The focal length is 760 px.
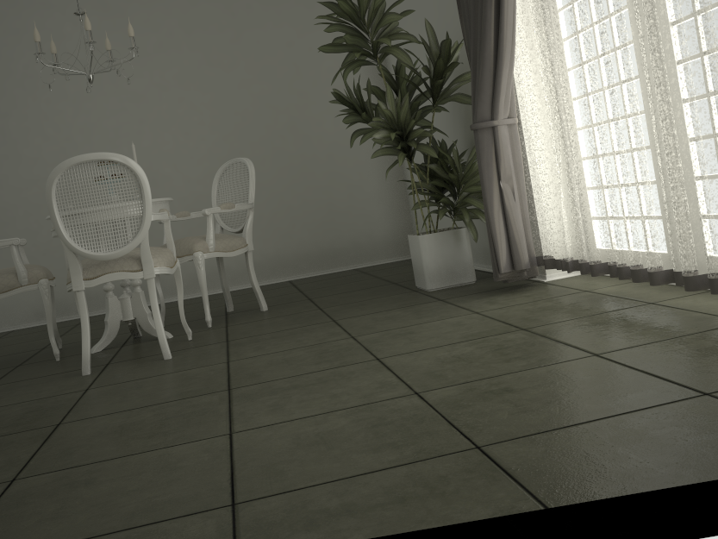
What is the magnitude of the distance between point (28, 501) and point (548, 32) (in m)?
2.91

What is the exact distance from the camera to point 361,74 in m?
7.14

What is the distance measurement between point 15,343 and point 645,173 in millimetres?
4602

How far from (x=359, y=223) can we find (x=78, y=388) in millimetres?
4058

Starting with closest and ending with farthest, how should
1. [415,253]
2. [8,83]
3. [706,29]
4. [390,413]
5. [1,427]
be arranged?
[390,413] → [706,29] → [1,427] → [415,253] → [8,83]

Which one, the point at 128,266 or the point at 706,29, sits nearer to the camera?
the point at 706,29

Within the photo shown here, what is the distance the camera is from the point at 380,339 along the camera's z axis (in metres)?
3.45

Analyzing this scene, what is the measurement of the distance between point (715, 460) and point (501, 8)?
2.72 metres

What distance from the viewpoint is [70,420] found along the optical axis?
2.88 m

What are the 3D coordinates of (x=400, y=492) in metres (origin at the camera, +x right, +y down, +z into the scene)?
(0.09, 0.47, 1.67)

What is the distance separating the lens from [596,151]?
11.1ft

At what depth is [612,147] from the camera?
320 cm

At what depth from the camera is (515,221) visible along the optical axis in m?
4.12

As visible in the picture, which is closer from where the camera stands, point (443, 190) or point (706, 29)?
point (706, 29)

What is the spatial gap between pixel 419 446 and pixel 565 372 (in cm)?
68

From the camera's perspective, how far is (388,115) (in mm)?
4558

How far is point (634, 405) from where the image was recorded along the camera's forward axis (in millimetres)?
1971

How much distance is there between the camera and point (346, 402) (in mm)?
2480

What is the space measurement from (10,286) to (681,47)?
365 cm

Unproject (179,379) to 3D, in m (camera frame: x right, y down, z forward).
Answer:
(-0.76, 0.46, 3.30)

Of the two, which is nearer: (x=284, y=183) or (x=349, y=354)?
(x=349, y=354)

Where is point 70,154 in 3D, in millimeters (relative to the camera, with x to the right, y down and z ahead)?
(-2566, -1018, 6729)

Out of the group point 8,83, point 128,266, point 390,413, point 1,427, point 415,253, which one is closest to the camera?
point 390,413
